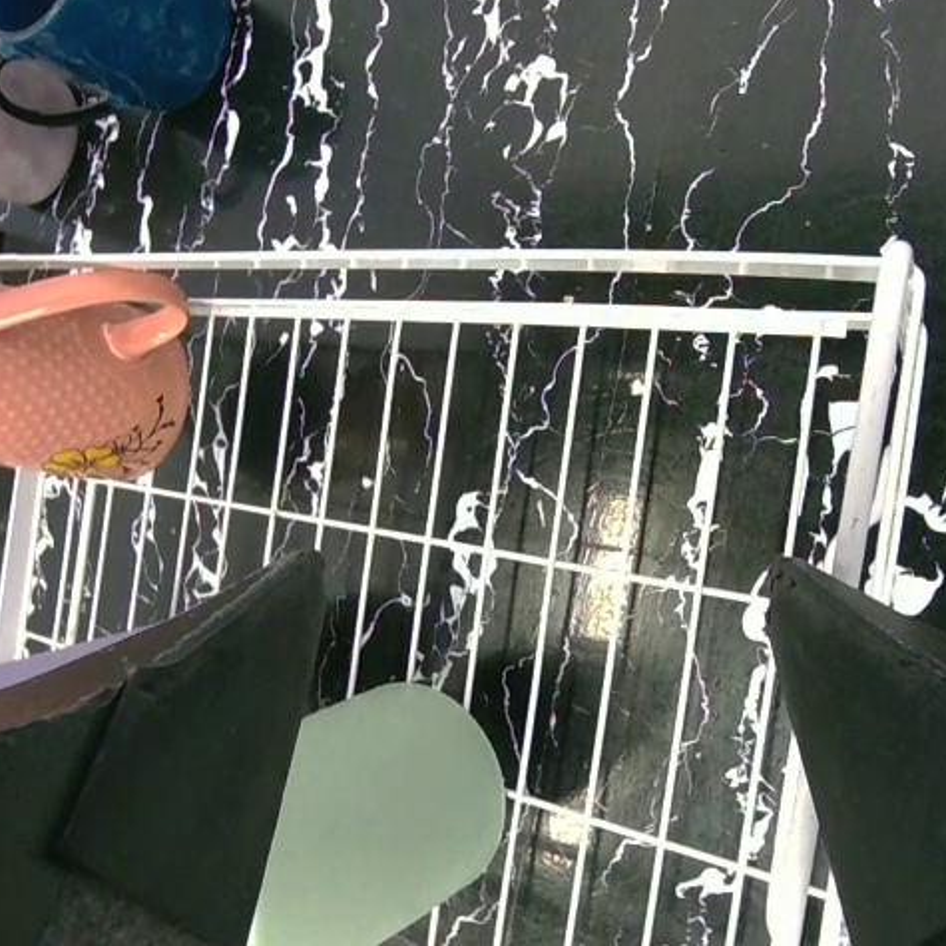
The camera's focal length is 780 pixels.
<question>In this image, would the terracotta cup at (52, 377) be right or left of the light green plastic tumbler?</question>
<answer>left</answer>
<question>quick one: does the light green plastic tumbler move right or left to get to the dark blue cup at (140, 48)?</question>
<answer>left</answer>
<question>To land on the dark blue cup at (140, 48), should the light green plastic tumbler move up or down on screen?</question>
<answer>up</answer>
